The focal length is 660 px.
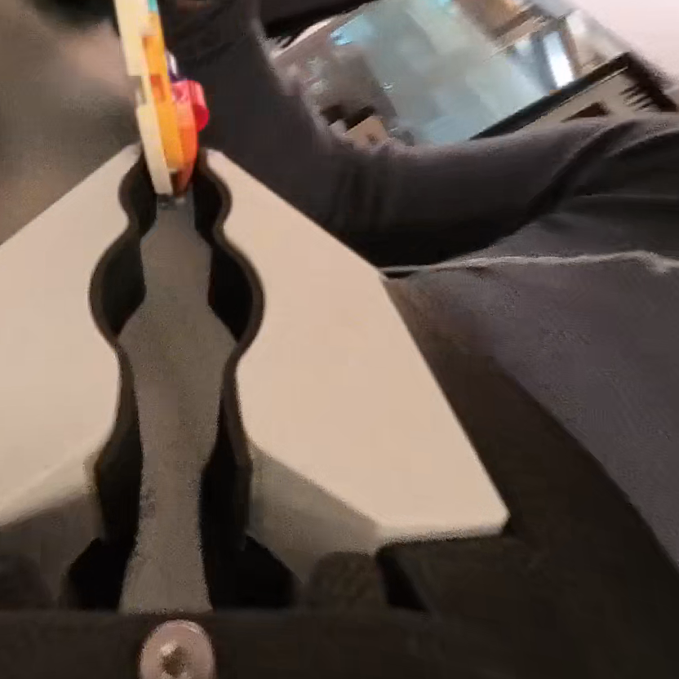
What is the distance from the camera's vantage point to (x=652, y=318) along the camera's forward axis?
32.6 cm

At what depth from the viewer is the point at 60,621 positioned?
0.05m

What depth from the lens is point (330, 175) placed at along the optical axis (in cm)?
44.0

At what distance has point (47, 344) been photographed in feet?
0.26
